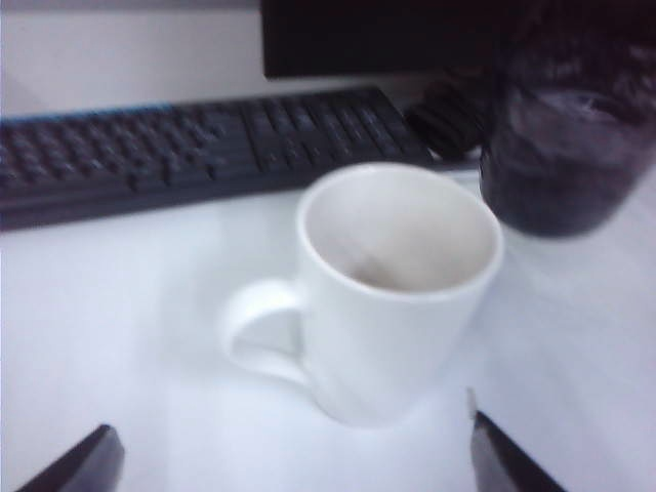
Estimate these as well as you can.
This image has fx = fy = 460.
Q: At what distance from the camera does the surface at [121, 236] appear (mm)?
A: 345 mm
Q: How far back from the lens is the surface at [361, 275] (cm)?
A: 26.5 cm
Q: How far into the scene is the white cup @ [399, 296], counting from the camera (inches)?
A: 6.5 in
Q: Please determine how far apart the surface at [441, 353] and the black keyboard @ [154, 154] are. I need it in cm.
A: 29.2 cm
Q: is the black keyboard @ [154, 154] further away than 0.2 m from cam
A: Yep
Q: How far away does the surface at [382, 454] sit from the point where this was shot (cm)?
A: 24.5 cm
